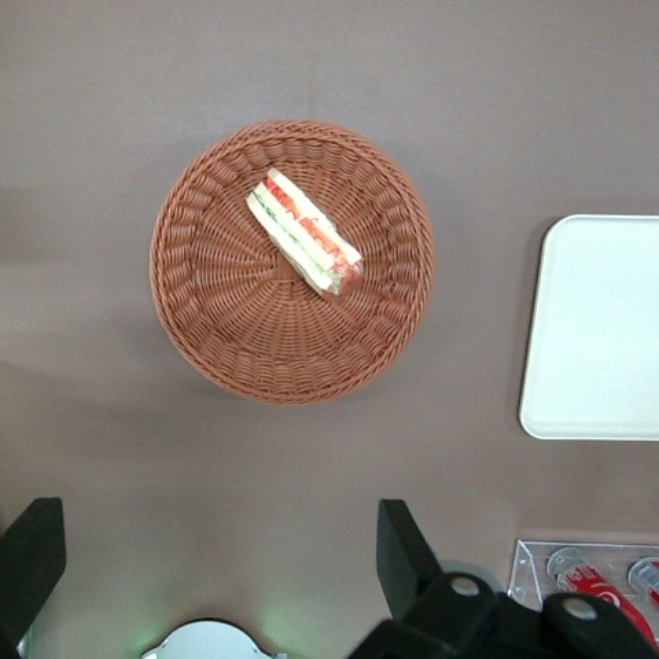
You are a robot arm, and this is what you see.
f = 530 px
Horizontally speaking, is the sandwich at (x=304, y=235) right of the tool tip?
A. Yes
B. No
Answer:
A
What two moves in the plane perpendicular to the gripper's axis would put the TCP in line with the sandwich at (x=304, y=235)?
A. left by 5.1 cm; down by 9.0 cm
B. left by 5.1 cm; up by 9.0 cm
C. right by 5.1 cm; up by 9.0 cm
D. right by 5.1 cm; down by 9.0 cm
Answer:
C
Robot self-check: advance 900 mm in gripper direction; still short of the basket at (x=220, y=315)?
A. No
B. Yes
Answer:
A
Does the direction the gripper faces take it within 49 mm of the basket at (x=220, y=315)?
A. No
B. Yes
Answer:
B
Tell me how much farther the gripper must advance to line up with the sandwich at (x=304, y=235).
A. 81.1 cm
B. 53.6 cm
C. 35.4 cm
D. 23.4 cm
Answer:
C
